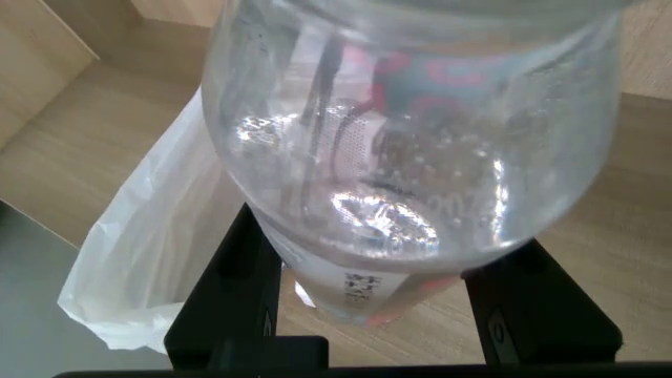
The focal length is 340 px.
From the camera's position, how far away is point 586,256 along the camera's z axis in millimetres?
342

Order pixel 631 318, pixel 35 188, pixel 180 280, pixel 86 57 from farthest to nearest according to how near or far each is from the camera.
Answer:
pixel 86 57 → pixel 35 188 → pixel 180 280 → pixel 631 318

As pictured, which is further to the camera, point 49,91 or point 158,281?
point 49,91

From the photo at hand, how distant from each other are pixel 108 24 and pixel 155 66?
0.489ft

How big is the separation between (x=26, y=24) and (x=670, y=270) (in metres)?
1.003

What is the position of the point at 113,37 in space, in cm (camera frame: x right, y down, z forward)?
(-47.1, -31.8, 73.3)

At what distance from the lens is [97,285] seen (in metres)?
0.311

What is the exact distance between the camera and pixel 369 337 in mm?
347

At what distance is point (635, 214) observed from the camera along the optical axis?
0.352m

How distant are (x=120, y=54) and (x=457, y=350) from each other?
2.783 ft

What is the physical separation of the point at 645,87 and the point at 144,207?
573mm

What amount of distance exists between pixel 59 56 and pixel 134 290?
2.001ft

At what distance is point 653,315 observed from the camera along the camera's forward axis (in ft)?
1.007

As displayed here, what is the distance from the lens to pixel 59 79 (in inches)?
27.26

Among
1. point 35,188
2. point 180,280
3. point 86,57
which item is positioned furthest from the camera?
point 86,57

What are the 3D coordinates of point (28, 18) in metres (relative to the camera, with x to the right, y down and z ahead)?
(-0.557, -0.305, 0.626)

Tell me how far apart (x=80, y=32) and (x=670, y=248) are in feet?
3.203

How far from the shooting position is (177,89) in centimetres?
63.7

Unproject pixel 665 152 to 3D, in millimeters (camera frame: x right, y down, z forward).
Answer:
(367, -36, 378)

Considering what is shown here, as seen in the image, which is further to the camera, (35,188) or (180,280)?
(35,188)

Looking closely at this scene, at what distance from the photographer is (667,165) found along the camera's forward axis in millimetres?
370

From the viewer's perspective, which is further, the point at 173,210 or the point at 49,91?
the point at 49,91

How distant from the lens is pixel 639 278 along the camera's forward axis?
0.323 meters
